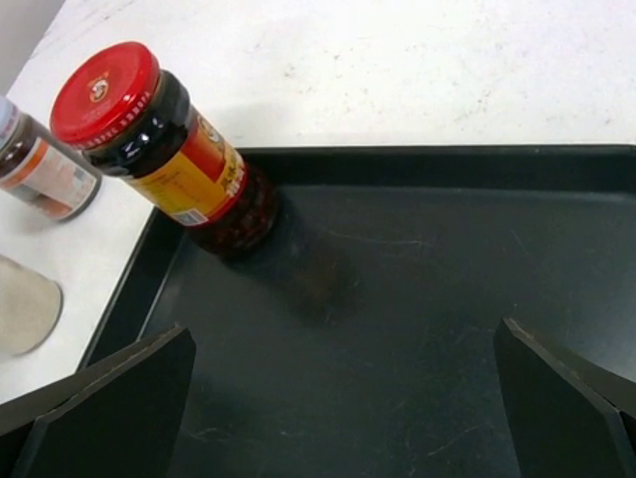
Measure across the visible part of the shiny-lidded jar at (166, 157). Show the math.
Actual size ≈ 14.2 cm
Opposite edges: (78, 68), (254, 245)
Apparent size = √((254 − 78)² + (245 − 68)²) = 250 px
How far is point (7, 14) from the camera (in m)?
0.718
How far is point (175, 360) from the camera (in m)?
0.135
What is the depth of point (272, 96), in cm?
44.0
